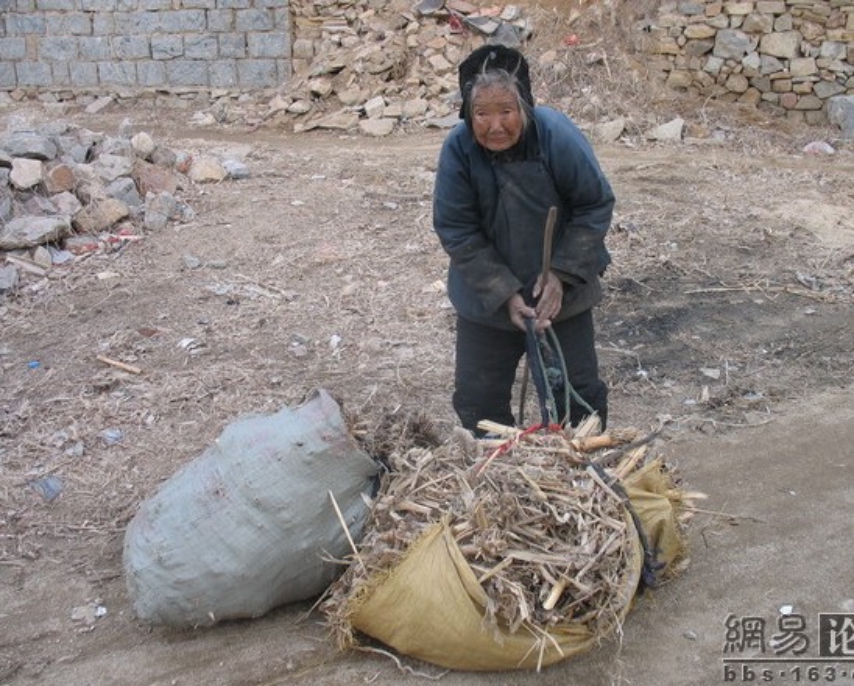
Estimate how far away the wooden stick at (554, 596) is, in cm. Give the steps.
Opposite edges: (564, 579), (545, 610)
Physical size ≈ 9.2 cm
Size in pixels = √((564 - 545)² + (610 - 579)²) = 36 px
Focal length ≈ 930 px
Depth = focal length × physical size / size in pixels = 930 × 9.2 / 36 = 237.7 cm
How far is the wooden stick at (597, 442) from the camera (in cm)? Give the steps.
Opposite edges: (574, 447), (616, 439)
Physical size ≈ 12.7 cm
Size in pixels = √((616 - 574)² + (447 - 439)²) = 43 px
Depth = focal length × physical size / size in pixels = 930 × 12.7 / 43 = 274.7 cm
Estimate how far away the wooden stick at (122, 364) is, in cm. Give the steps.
Opposite edges: (96, 357), (141, 372)
Physical size ≈ 24.7 cm
Size in pixels = √((141 - 96)² + (372 - 357)²) = 47 px
Depth = focal length × physical size / size in pixels = 930 × 24.7 / 47 = 488.7 cm
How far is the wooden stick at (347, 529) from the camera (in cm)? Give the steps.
Opposite edges: (328, 490), (364, 573)
Physical size ≈ 26.1 cm
Size in pixels = √((364 - 328)² + (573 - 490)²) = 90 px
Depth = focal length × physical size / size in pixels = 930 × 26.1 / 90 = 269.7 cm
